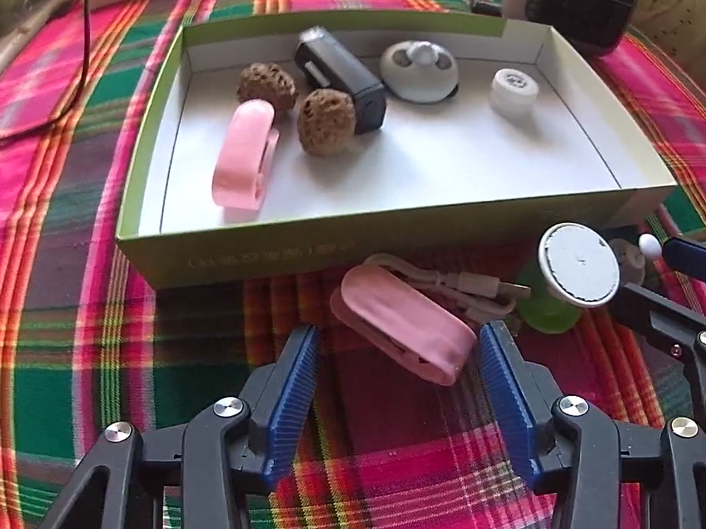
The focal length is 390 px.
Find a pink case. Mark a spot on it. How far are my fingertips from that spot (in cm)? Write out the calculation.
Where the fingertips would meet: pixel (397, 332), depth ≈ 13.1 cm
Pink case: pixel (414, 331), depth ≈ 11.4 cm
Ahead = object depth − fingertip depth = 11.4 − 13.1 = -1.7 cm
Right of the fingertips ≈ 0.5 cm
Down from the fingertips ≈ -0.5 cm
Distance = √(ahead² + right² + down²) = √((-1.7)² + 0.5² + (-0.5)²) = 1.8 cm
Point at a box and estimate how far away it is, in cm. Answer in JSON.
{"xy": [449, 173], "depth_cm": 18.2}
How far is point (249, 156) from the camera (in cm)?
14.0
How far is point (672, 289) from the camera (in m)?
0.17
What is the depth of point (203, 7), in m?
0.26
